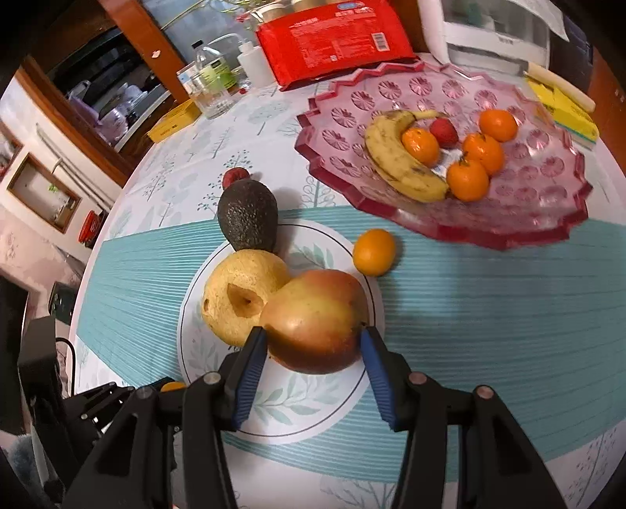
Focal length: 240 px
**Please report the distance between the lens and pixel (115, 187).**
The camera is 1018 mm from pixel (115, 187).

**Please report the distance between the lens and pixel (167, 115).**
The camera is 506 mm from pixel (167, 115).

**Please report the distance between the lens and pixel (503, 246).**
The camera is 92 mm from pixel (503, 246).

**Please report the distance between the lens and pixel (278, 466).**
The camera is 140 mm from pixel (278, 466).

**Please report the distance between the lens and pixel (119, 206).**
The camera is 440 mm from pixel (119, 206).

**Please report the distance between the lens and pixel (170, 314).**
The camera is 233 mm from pixel (170, 314).

